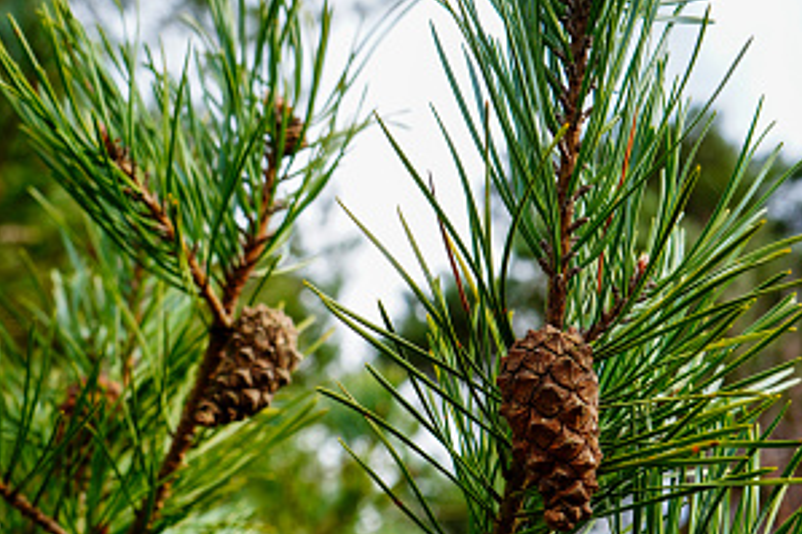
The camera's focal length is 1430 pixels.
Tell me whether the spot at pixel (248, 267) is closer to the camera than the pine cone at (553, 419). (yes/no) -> No.
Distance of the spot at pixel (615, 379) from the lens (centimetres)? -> 38.5 cm.
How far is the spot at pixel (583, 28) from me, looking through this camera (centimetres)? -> 36.7 cm.
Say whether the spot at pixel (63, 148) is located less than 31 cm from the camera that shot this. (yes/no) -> No.
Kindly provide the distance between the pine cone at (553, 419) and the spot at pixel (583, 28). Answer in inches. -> 4.2 in.
